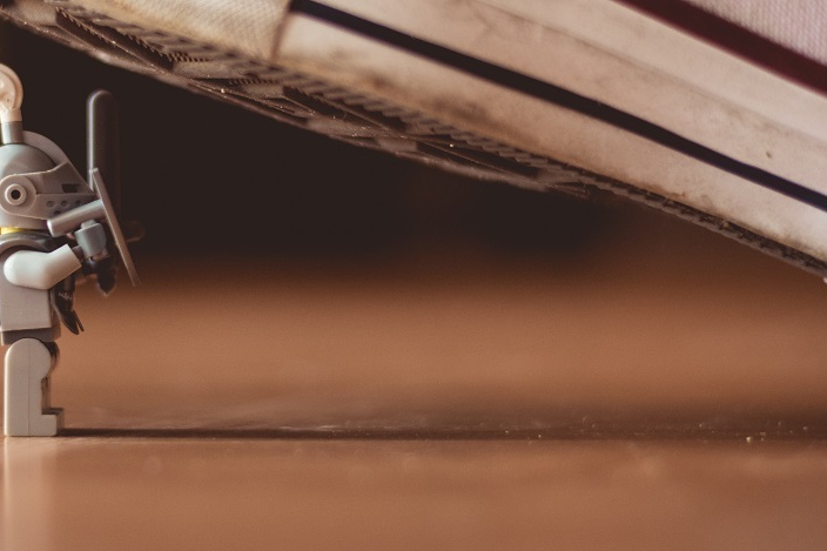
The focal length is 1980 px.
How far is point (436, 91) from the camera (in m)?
0.247
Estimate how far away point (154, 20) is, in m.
0.247
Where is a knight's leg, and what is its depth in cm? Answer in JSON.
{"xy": [28, 389], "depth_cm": 26.6}
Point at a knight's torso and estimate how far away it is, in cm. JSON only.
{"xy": [11, 294], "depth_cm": 26.9}
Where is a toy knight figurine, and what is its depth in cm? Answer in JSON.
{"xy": [35, 233], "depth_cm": 27.2}
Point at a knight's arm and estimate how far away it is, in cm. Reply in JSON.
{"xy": [41, 267], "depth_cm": 26.7}
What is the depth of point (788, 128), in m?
0.249
